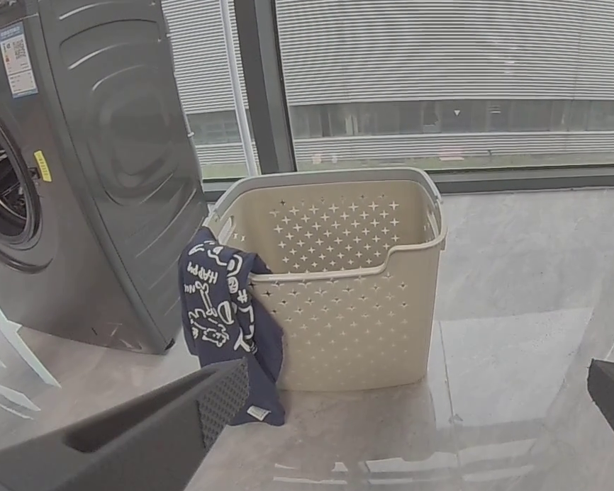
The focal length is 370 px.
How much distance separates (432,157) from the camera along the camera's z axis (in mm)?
1261

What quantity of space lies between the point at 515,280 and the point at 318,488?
2.150 feet

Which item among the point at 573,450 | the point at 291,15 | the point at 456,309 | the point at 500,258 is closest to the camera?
the point at 573,450

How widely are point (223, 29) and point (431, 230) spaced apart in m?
0.941

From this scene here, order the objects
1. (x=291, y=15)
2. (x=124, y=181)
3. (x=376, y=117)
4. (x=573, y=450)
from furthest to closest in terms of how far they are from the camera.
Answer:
(x=376, y=117) > (x=291, y=15) > (x=124, y=181) > (x=573, y=450)

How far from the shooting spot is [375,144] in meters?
1.275

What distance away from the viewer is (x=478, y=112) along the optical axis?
1.121 metres

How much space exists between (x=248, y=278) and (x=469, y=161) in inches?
40.65

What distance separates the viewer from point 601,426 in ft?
1.653

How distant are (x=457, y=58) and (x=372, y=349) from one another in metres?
0.963

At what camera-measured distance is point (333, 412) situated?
688 millimetres

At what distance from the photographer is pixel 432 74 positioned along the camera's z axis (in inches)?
42.54

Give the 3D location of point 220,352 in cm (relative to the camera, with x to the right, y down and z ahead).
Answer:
(-13.5, 16.5, 58.2)

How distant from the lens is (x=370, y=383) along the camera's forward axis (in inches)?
27.07

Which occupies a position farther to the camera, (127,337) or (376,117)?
(376,117)

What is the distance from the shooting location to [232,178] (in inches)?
56.60

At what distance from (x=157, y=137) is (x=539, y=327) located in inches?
37.44

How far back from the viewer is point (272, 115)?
44.99 inches

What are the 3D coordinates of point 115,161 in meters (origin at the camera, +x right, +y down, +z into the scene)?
(-0.373, -0.145, 0.682)

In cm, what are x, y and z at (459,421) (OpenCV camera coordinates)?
(25.6, 33.0, 61.0)

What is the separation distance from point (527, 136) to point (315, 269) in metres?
0.933

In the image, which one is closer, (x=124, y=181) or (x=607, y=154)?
(x=124, y=181)
